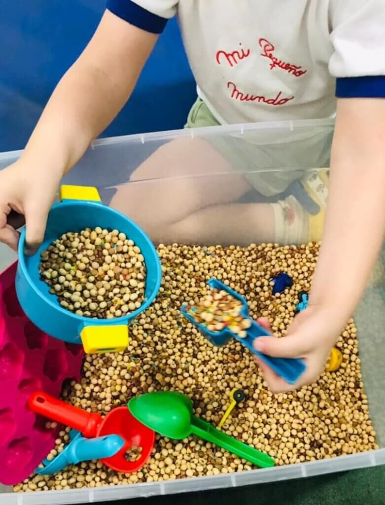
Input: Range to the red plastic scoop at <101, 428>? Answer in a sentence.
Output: Its depth is about 865mm.
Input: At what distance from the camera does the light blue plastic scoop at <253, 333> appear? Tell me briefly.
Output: 736mm, roughly.
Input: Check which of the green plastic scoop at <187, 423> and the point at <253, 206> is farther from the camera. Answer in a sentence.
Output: I think the point at <253, 206>.
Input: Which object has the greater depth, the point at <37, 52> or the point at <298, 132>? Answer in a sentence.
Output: The point at <37, 52> is further.
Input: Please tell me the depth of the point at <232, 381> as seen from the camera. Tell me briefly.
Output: Depth: 946mm.
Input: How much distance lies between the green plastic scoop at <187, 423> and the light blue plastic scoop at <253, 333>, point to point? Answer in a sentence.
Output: It's about 186mm.
